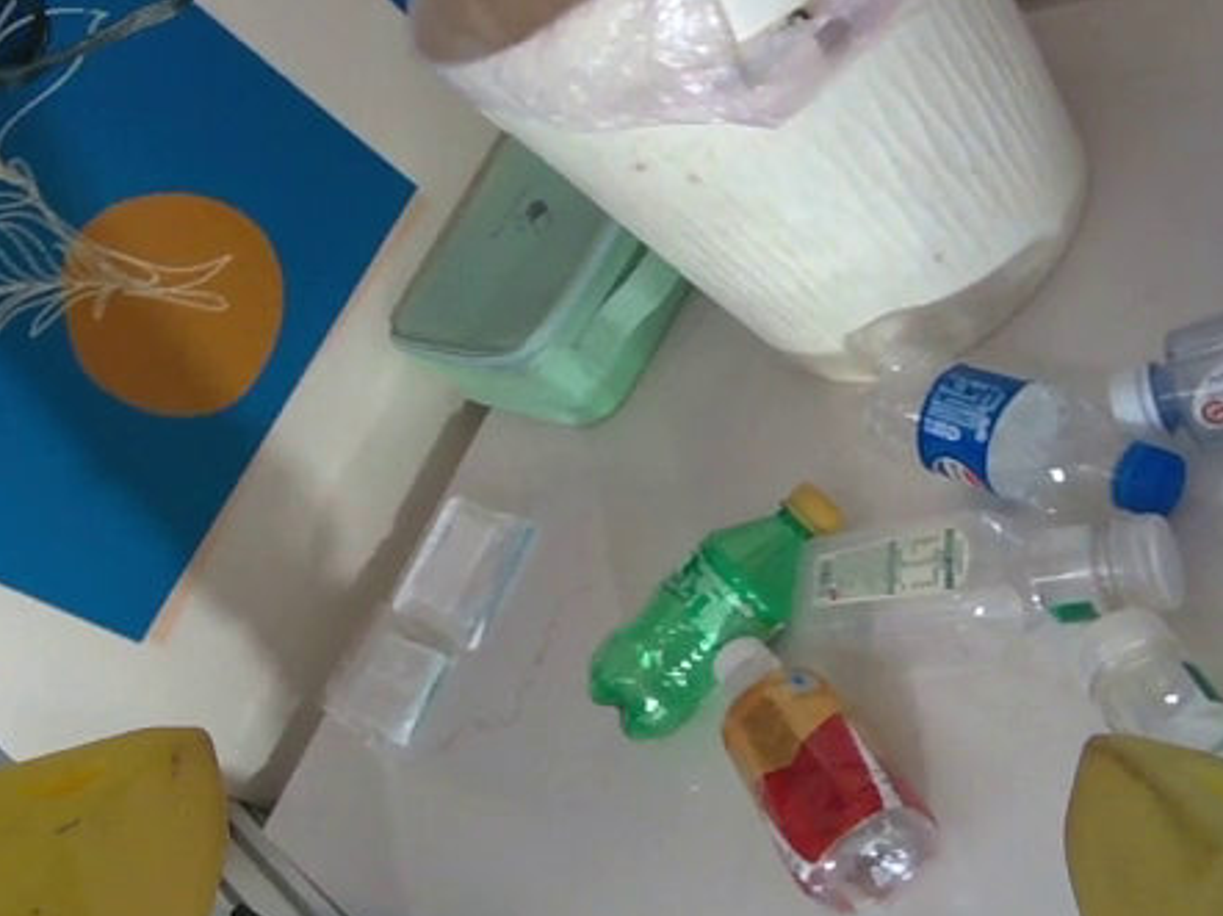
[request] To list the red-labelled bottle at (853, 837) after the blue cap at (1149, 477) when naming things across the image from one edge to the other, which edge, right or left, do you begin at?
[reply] right
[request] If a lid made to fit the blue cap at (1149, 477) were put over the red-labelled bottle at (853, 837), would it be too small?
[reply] yes
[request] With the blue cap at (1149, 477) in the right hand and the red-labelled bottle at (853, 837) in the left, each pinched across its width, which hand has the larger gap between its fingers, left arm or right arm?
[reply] left arm
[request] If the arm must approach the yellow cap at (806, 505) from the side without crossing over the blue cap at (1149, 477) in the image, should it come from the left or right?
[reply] left
